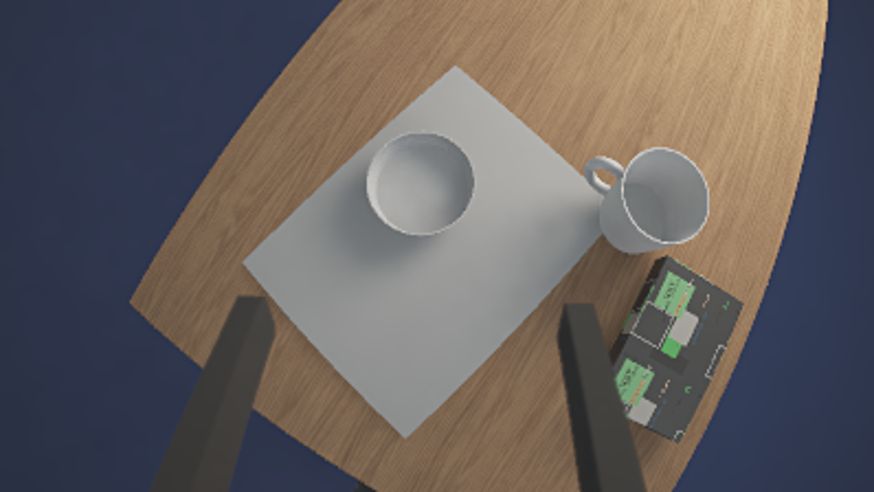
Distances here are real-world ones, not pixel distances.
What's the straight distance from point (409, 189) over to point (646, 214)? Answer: 22.5 cm
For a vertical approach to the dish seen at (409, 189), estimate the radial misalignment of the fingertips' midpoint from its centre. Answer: 12.7 cm
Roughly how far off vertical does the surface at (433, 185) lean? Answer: 90 degrees
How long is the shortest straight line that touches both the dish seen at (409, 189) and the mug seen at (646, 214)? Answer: 9.6 cm
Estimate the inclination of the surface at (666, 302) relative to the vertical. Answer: 90 degrees
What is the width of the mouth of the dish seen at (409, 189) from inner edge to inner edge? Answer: 9.2 cm
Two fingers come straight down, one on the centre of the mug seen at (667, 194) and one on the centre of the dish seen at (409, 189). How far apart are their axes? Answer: 20.1 cm
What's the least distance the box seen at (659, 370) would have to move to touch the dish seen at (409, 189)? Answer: 17.6 cm
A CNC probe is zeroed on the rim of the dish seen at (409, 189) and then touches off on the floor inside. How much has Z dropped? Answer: 2.2 cm
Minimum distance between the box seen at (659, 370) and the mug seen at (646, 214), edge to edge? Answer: 0.9 cm
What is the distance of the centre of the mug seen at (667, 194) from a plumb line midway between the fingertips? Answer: 21.0 cm
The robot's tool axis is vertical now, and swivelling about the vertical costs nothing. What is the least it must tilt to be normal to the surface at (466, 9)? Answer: 0 degrees
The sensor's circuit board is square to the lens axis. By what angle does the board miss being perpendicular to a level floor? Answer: 80 degrees
